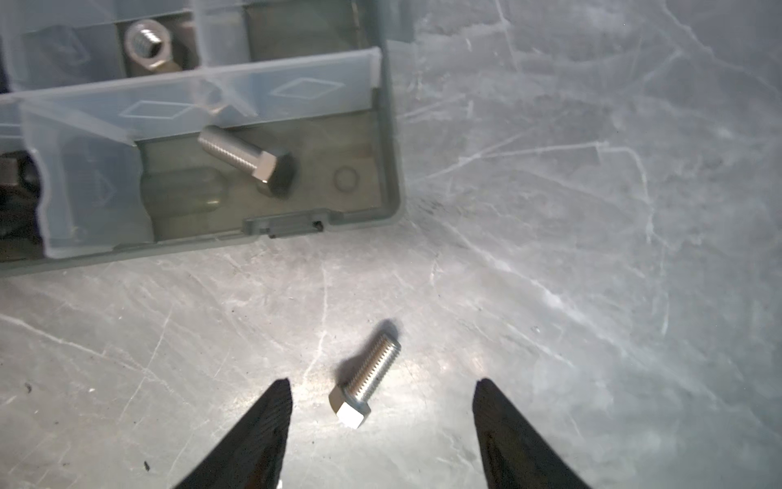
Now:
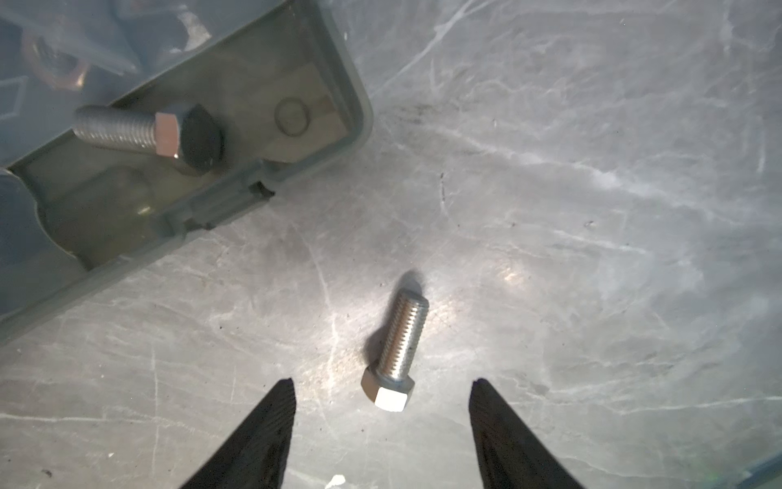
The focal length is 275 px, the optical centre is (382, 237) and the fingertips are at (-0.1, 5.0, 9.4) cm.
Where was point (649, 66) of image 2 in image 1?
[596, 232]
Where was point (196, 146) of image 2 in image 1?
[277, 178]
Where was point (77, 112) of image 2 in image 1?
[207, 127]
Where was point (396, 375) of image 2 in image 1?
[359, 398]
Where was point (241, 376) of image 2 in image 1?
[232, 358]
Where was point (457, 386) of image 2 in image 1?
[404, 428]
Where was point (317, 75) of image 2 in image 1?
[372, 159]
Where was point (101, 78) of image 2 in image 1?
[229, 112]
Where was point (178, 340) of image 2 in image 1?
[194, 309]
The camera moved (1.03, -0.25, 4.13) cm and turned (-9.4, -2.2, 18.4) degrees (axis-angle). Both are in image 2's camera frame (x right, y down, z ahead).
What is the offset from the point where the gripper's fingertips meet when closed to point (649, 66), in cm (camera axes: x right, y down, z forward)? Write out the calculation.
Match in image 1: (596, 232)
Lens distortion: small
With the camera's turn undone = (596, 232) rotated by (9.4, 2.2, -18.4) degrees = (601, 112)
Disparity in x = 601 − 649 = -48 px
Pixels from centre = 601 − 382 = 219 px
Depth = (focal length × move right − pixels from centre × move ahead) ÷ disparity = (275 × 1.03 − 219 × 4.13) ÷ (-48) = (283.25 − 904.47) ÷ (-48) = -621.22 ÷ (-48) = 12.9 cm
Right of the camera ≈ 12.6 cm
Down from the camera ≈ -7.5 cm
Offset = (right, down, depth) − fingertips = (12.6, -7.5, 12.9) − (-0.1, 5.0, 9.4) = (12.7, -12.5, 3.5) cm
Is that point where the fingertips would close? no
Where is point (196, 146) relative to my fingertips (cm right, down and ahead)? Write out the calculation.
Match in image 1: (277, 178)
Lens distortion: small
With the camera's turn undone = (277, 178) rotated by (9.4, 2.2, -18.4) degrees = (264, 167)
Disparity in x = 264 − 196 = 68 px
Pixels from centre = 264 − 382 = -118 px
Depth = (focal length × move right − pixels from centre × move ahead) ÷ disparity = (275 × 1.03 − (-118) × 4.13) ÷ 68 = (283.25 − (-487.34)) ÷ 68 = 770.59 ÷ 68 = 11.3 cm
Right of the camera ≈ -7.7 cm
Down from the camera ≈ -3.5 cm
Offset = (right, down, depth) − fingertips = (-7.7, -3.5, 11.3) − (-0.1, 5.0, 9.4) = (-7.6, -8.5, 1.9) cm
Is that point where the fingertips would close? no
